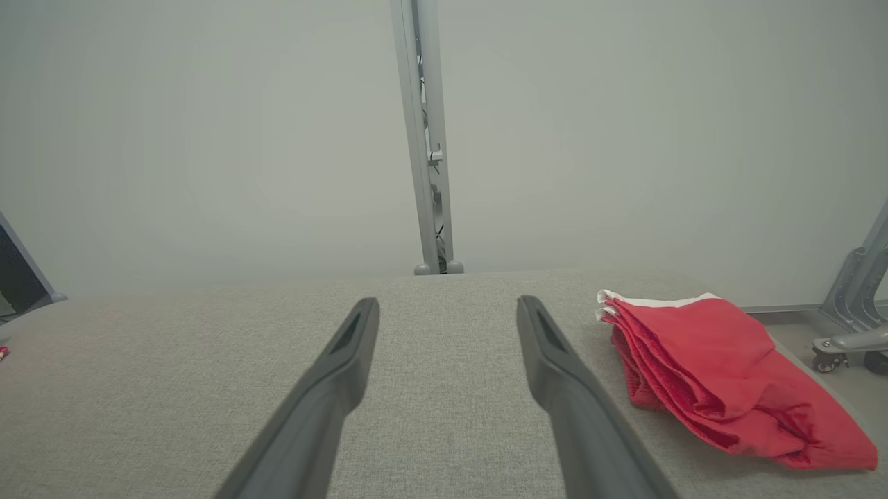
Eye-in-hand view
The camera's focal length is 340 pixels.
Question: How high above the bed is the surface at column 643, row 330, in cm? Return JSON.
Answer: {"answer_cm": 4.6}

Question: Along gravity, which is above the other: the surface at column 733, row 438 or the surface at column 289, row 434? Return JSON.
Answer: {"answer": "surface at column 289, row 434"}

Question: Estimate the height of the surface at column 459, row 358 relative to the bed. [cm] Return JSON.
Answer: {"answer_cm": 0.0}

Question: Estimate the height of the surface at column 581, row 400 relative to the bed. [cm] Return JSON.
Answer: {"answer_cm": 16.5}

